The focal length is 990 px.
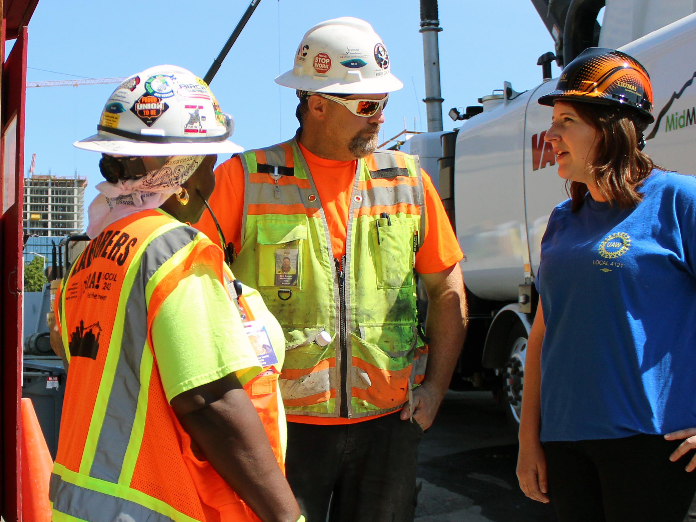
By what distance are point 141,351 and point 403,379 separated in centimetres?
121

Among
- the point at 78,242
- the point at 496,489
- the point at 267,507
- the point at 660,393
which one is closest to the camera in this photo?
the point at 267,507

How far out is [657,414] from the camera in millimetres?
2529

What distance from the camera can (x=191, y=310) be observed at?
1.70 meters

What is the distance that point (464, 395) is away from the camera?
1262cm

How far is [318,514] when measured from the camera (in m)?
2.73

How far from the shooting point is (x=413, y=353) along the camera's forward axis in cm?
288

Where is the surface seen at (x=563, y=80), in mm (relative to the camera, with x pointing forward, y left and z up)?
(2723, -552, 466)

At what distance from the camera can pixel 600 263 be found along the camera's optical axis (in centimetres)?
260

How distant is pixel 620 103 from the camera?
2.61 meters

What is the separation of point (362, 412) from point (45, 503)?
265 cm

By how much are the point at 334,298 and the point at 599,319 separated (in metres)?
0.69

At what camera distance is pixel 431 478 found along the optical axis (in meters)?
7.67

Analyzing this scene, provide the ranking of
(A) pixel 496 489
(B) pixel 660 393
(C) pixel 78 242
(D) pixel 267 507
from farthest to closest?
(A) pixel 496 489, (C) pixel 78 242, (B) pixel 660 393, (D) pixel 267 507

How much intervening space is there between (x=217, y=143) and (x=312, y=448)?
3.63ft

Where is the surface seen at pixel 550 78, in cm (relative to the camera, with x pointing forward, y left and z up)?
(804, -153, 140)

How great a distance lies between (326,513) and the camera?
2.78 m

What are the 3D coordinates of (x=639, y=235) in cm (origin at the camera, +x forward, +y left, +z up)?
(259, -71, 6)

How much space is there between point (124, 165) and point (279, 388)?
2.18 feet

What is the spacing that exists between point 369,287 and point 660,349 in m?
0.76

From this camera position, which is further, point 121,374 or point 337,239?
point 337,239
